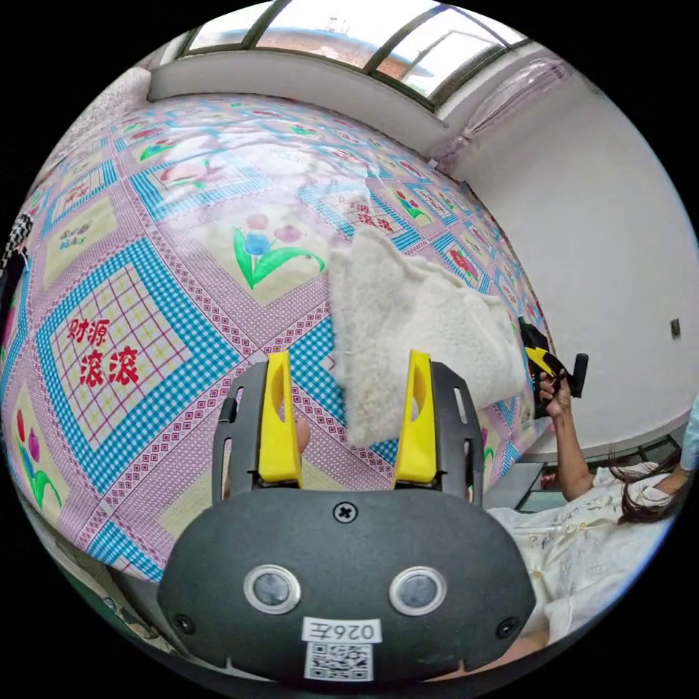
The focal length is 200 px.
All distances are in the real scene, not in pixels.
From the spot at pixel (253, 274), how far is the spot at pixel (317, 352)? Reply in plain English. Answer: It's about 12.6 centimeters.
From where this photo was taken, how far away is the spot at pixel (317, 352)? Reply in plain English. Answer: I'd say 22.9 centimeters.
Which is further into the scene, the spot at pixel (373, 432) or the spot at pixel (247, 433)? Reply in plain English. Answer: The farther one is the spot at pixel (373, 432).
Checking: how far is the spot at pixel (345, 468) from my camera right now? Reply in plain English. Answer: Somewhere near 20.4 centimeters.
